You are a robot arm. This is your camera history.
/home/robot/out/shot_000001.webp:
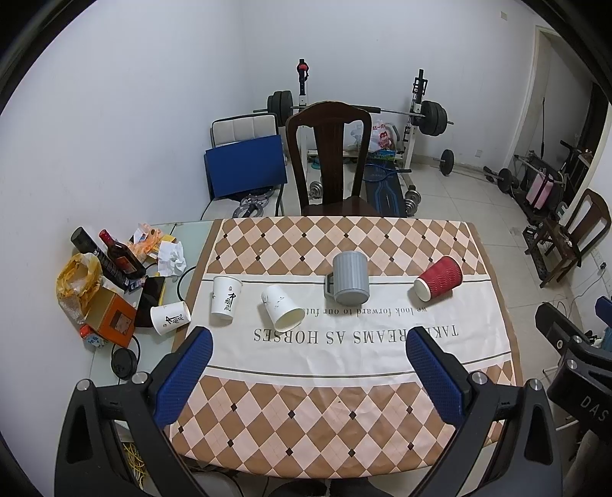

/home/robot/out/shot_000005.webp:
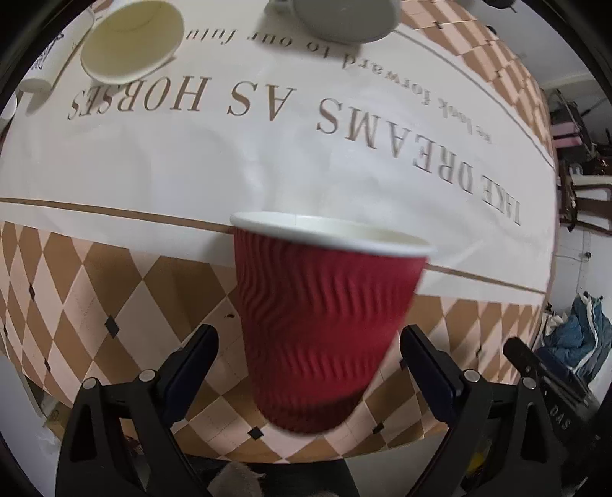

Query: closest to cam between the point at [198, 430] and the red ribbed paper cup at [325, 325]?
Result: In the comparison between the point at [198, 430] and the red ribbed paper cup at [325, 325], the closer to the camera is the red ribbed paper cup at [325, 325].
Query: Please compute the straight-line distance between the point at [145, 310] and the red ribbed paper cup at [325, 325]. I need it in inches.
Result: As the crow flies, the point at [145, 310] to the red ribbed paper cup at [325, 325] is 5.0 in.
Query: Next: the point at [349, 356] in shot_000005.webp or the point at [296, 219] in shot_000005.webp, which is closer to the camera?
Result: In the depth comparison of the point at [349, 356] in shot_000005.webp and the point at [296, 219] in shot_000005.webp, the closer one is the point at [349, 356] in shot_000005.webp.
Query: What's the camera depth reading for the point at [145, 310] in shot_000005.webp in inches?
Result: Along the camera's viewing axis, the point at [145, 310] in shot_000005.webp is 5.1 in out.
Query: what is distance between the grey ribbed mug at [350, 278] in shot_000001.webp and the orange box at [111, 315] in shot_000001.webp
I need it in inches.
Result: Straight-line distance, the grey ribbed mug at [350, 278] in shot_000001.webp to the orange box at [111, 315] in shot_000001.webp: 23.1 in.
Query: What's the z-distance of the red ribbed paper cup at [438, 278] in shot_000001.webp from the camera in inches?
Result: The camera sees the red ribbed paper cup at [438, 278] in shot_000001.webp at a depth of 19.2 in.
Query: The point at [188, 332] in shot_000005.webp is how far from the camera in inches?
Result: From where the picture was taken, the point at [188, 332] in shot_000005.webp is about 5.4 in away.
